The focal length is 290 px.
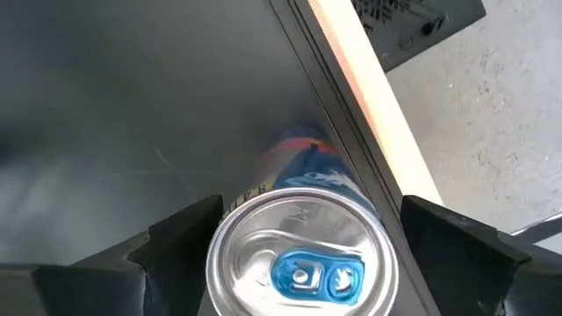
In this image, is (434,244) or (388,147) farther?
(388,147)

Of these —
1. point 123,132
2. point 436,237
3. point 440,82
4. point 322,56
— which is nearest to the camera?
point 436,237

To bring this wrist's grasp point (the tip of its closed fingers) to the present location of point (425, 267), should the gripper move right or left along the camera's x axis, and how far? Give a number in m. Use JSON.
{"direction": "right", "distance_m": 0.035}

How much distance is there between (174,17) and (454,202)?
3.787ft

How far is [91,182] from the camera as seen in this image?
0.713ft

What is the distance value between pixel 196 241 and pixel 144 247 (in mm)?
19

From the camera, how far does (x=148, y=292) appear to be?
0.06 metres

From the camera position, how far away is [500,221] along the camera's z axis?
41.86 inches

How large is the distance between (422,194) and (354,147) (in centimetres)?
5.7

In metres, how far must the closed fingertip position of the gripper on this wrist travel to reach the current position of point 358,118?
0.09

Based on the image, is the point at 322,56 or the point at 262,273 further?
the point at 322,56

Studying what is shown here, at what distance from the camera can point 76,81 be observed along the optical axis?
201mm

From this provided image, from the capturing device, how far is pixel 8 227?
23.0 cm

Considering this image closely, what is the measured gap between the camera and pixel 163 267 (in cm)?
6.5

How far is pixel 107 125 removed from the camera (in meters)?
0.21

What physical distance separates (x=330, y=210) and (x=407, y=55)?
0.45m

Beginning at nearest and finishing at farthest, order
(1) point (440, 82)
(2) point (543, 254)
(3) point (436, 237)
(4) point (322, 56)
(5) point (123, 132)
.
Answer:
(2) point (543, 254)
(3) point (436, 237)
(4) point (322, 56)
(5) point (123, 132)
(1) point (440, 82)

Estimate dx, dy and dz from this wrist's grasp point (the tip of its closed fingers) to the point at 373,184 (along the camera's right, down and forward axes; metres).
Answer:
(0.051, -0.001, 0.086)

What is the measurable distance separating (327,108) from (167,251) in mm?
147

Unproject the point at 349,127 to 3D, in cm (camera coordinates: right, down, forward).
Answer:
(4.3, -2.1, 18.5)

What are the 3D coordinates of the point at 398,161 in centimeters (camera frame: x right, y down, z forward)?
(7.4, 0.1, 18.4)

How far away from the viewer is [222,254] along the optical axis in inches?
2.87

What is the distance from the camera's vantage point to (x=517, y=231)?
1.07m

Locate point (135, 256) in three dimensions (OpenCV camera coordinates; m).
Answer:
(-0.032, 0.021, 0.060)

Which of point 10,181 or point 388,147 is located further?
point 10,181

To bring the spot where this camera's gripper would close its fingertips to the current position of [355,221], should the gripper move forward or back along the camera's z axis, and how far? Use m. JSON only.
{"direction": "back", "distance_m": 0.040}

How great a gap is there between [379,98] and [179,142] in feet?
0.47
